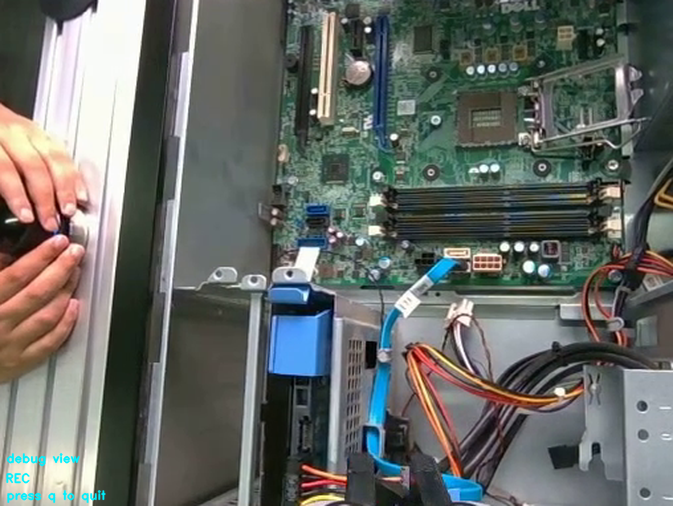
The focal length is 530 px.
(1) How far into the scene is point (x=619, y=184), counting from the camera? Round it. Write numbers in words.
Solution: thirty-three centimetres
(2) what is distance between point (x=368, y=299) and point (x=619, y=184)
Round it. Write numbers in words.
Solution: eighteen centimetres
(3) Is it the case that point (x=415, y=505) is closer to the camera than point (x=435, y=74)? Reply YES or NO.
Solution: YES
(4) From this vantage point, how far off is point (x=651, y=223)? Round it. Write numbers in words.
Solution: thirty-four centimetres
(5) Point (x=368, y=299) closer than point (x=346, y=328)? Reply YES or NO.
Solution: NO
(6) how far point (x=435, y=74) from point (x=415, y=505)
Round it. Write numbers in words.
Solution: thirty-three centimetres
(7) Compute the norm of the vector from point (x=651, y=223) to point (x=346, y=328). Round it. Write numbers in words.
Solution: twenty-three centimetres
